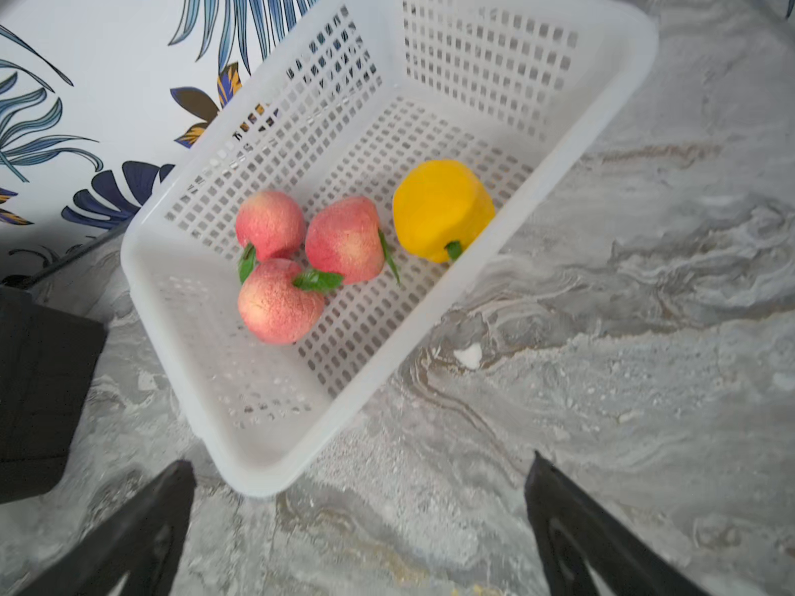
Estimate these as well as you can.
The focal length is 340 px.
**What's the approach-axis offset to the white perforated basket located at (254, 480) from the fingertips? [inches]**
2.4 inches.

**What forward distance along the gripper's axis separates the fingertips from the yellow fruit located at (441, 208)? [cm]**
17.5 centimetres.

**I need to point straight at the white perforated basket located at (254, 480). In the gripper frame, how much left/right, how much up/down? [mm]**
61 millimetres to the left and 85 millimetres down.

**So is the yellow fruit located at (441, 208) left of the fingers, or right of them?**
Right.

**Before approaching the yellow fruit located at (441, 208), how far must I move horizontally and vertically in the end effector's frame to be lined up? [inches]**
2.1 inches to the right and 1.1 inches up.

